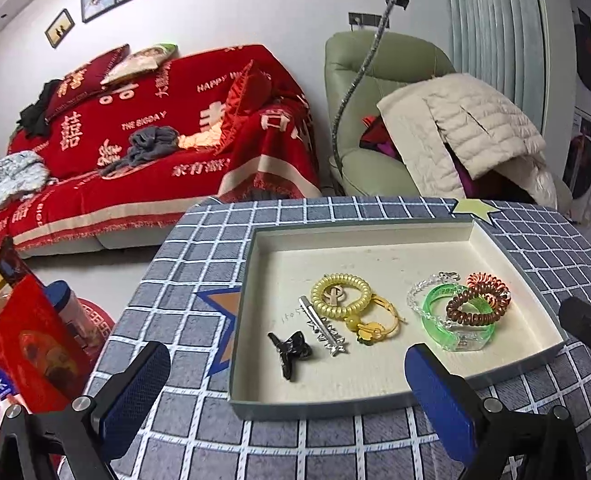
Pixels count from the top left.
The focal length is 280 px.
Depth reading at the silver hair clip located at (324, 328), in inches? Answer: Somewhere near 8.9 inches.
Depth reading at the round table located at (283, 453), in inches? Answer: Somewhere near 5.8 inches.
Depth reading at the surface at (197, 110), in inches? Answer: Somewhere near 53.1 inches.
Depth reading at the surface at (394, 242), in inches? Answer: Somewhere near 13.2 inches.
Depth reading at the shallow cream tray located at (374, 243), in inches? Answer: Somewhere near 13.2 inches.
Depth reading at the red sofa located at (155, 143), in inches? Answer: Somewhere near 46.4 inches.
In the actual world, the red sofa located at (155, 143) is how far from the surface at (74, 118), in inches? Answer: They're about 35.8 inches apart.
